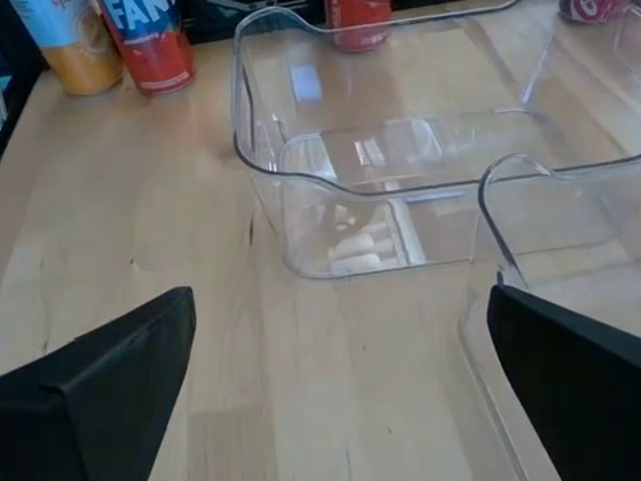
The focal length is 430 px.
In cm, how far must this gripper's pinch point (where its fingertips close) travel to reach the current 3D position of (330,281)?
17.9

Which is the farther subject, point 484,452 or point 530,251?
point 530,251

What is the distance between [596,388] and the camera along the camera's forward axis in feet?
0.25

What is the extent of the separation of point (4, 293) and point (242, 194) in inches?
7.26

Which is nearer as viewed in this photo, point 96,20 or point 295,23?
point 96,20

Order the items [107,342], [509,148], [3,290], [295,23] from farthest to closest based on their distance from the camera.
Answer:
[295,23] > [509,148] > [3,290] > [107,342]

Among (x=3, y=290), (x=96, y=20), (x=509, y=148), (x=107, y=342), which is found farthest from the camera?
(x=96, y=20)

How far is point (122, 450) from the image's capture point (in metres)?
0.07

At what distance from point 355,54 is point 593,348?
42.6 cm

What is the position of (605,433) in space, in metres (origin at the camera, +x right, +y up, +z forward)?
(0.048, -0.033, 0.074)

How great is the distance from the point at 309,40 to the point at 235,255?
0.29m

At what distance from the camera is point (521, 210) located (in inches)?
12.28

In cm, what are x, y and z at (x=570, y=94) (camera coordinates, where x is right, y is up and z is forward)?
(21.7, 12.7, 38.3)

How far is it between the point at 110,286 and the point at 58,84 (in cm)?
29.6

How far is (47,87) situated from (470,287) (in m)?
0.48

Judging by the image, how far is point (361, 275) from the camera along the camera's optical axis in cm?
28.9

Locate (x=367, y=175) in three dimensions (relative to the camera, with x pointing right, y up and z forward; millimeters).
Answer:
(37, 51, 343)

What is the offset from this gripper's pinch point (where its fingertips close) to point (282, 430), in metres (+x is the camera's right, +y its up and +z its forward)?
(-0.028, -0.085, 0.127)

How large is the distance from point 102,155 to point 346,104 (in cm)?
22.5

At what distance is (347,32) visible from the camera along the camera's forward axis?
1.410 feet

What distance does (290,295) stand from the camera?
0.933ft

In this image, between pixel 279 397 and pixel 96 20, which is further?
pixel 96 20

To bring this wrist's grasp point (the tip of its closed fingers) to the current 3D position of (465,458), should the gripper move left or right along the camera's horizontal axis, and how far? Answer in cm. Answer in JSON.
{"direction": "right", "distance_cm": 6.7}

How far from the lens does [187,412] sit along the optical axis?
245mm

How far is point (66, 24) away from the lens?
385mm

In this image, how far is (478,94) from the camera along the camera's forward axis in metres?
0.39

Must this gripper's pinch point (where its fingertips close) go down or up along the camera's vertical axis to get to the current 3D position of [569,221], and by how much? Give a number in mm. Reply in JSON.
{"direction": "up", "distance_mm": 32}
